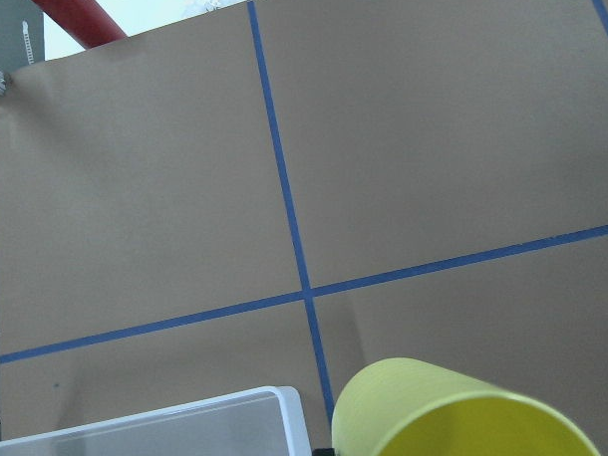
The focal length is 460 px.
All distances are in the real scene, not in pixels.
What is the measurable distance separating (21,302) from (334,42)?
1.667 ft

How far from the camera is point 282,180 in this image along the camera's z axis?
550 mm

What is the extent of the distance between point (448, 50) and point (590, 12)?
163 millimetres

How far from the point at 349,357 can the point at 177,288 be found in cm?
21.4

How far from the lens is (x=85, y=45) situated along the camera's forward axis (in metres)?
0.693

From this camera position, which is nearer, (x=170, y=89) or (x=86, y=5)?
(x=170, y=89)

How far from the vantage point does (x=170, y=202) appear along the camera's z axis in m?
0.572

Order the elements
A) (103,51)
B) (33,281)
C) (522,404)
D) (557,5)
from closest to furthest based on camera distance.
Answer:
1. (522,404)
2. (557,5)
3. (33,281)
4. (103,51)

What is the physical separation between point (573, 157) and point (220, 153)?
399 mm

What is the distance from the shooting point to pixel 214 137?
1.904 ft

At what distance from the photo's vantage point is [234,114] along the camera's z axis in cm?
58.2

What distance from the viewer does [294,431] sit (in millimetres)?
402

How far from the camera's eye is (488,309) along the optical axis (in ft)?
1.554

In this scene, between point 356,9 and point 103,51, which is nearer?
point 356,9

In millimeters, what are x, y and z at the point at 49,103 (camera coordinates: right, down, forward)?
(-351, -173, 641)

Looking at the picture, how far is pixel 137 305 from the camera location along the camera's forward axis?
55.0 cm

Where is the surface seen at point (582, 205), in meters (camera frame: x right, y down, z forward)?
(0.289, -0.023, 0.479)

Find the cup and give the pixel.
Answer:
(457, 413)
